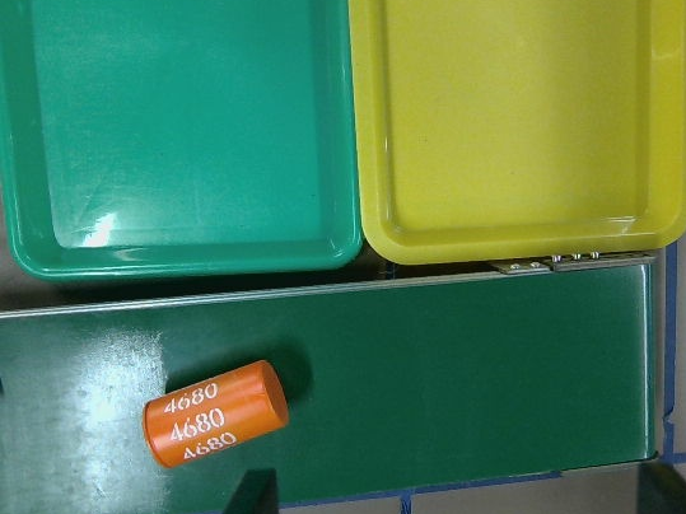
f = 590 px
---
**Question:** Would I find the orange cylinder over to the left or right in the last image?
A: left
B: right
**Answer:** A

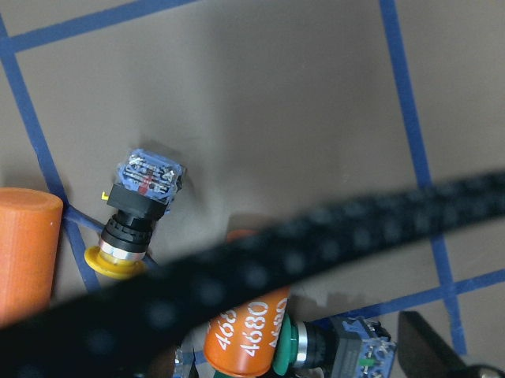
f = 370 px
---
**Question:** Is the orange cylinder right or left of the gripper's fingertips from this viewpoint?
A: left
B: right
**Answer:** A

